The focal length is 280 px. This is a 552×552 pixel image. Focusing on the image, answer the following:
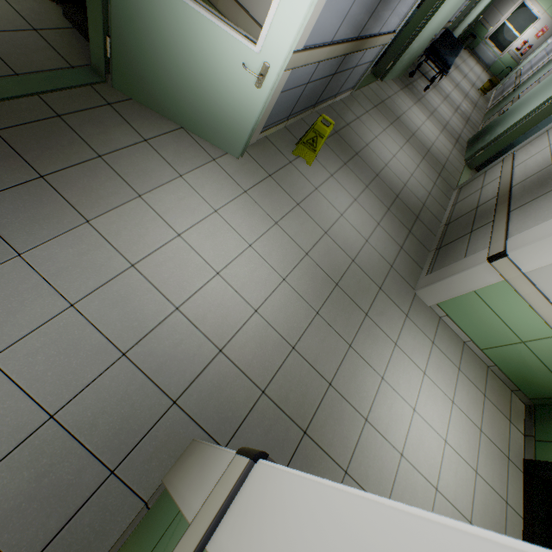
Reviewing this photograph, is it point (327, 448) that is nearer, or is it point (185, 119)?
point (327, 448)

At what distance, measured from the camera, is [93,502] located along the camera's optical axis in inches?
63.4

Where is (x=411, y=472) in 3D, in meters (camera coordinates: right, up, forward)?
(1.31, -1.90, 2.67)

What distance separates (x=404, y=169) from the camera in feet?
17.4

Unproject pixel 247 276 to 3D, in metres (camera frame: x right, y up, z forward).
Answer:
(-0.28, 0.00, 2.71)

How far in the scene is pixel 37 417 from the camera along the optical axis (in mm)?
1646

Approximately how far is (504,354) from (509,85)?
12.8 metres

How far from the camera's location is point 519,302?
319cm

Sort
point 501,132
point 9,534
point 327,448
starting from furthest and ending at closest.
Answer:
1. point 501,132
2. point 327,448
3. point 9,534

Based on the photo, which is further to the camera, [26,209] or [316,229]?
[316,229]

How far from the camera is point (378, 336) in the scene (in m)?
3.19

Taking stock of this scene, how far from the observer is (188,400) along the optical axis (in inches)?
80.5

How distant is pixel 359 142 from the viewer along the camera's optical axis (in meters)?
4.88

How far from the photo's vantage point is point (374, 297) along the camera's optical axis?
344 centimetres

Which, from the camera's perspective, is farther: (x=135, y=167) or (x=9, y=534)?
(x=135, y=167)

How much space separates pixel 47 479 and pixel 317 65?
176 inches

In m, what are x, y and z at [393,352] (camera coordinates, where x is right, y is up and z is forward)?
(1.37, -0.89, 3.20)

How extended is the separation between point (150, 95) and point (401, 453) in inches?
173

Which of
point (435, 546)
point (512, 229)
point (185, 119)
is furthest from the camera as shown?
point (512, 229)

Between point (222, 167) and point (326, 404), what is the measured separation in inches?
107

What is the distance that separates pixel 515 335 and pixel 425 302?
106 cm

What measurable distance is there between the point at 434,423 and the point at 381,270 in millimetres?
1855

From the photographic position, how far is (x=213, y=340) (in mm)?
2309
